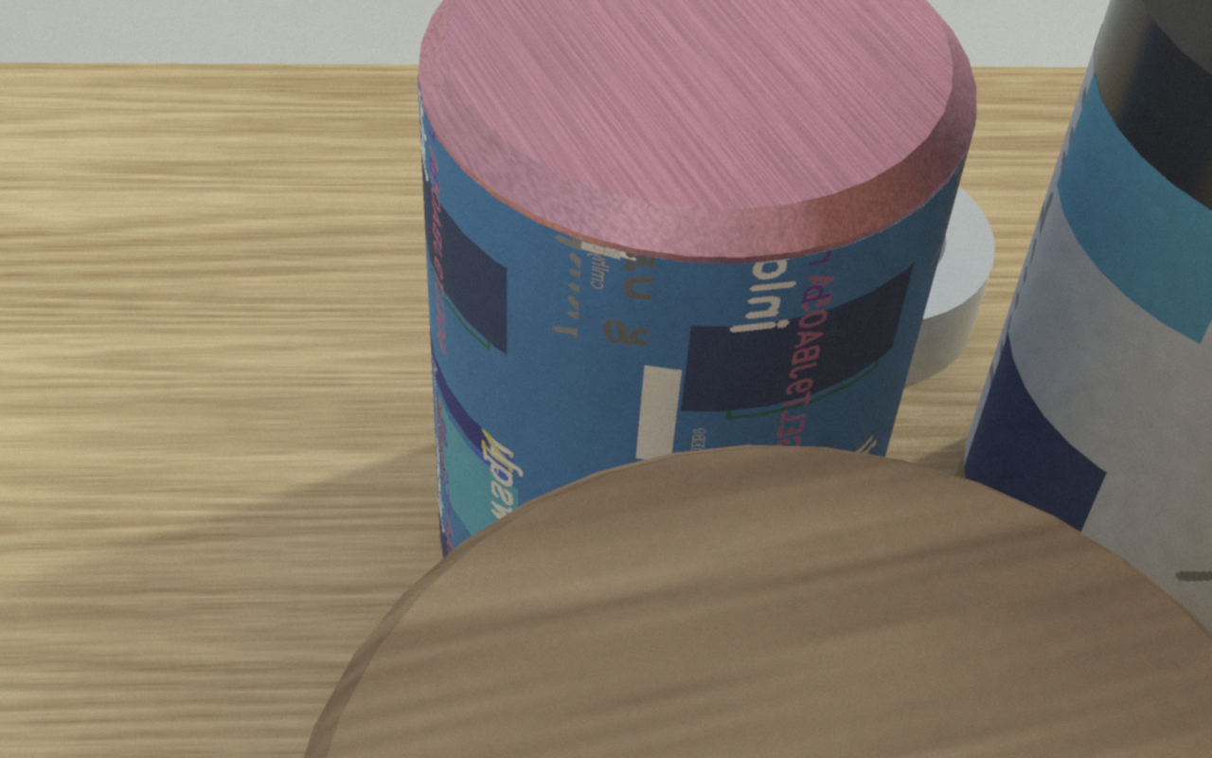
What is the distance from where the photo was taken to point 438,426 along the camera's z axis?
25.3cm

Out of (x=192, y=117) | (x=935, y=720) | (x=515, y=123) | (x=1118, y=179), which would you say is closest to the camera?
(x=935, y=720)

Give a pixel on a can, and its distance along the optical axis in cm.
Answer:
(676, 229), 19.0 cm

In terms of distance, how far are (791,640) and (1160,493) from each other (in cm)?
14.4

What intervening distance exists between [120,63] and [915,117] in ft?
0.78

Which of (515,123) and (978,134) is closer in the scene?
(515,123)

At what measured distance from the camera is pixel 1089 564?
120mm

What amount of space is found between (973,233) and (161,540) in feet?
0.55

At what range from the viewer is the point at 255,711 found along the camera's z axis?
0.27m

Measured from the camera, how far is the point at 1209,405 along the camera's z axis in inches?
8.87

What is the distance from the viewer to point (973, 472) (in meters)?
0.28

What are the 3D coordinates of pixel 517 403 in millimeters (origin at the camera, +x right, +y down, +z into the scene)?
(-12, 3, 221)

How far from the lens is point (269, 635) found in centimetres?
27.7

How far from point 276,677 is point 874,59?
14.2 cm

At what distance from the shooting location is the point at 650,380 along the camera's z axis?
207mm

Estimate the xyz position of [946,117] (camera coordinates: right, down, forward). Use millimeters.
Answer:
(43, -33, 205)

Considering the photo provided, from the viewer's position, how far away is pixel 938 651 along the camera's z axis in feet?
0.38
